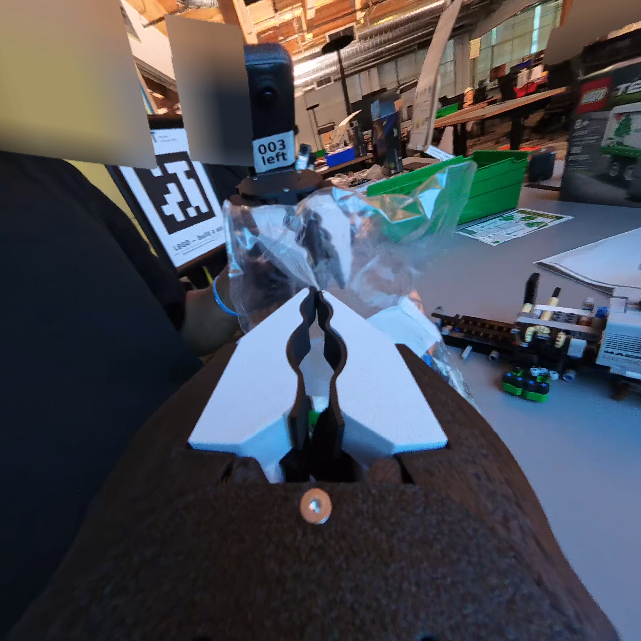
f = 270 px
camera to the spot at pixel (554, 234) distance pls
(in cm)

43.7 cm

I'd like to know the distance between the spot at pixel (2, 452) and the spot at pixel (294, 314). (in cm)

17.9 cm

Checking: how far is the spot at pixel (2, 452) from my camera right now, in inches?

5.7 in

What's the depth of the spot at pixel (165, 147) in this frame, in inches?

22.9 in

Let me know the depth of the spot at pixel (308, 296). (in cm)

12.5 cm

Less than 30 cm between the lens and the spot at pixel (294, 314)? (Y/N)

Y

